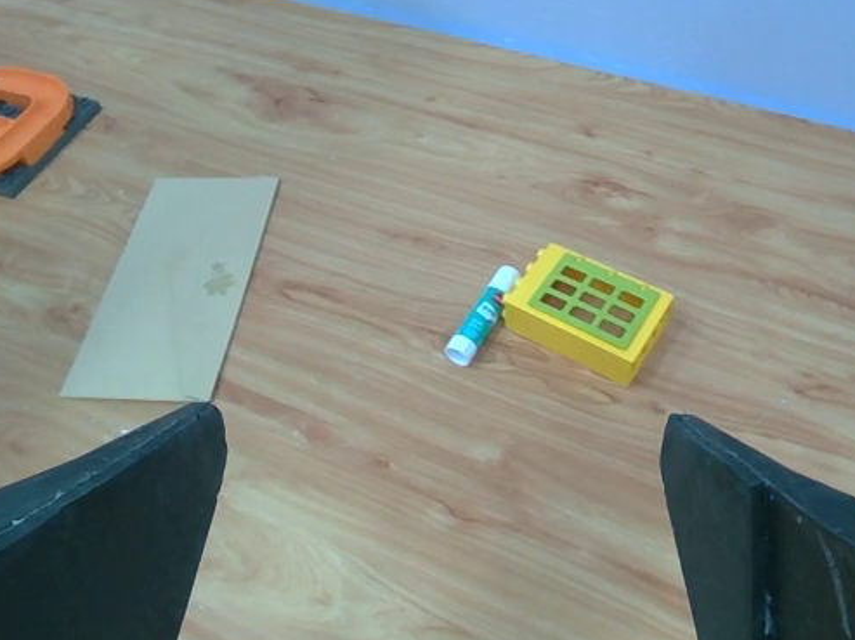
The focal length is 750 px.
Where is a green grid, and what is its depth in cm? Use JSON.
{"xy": [571, 295], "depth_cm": 50.6}
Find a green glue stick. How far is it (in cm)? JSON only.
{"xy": [469, 339], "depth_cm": 50.6}
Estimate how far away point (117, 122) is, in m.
0.69
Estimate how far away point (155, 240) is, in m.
0.60
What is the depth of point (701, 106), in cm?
66.7
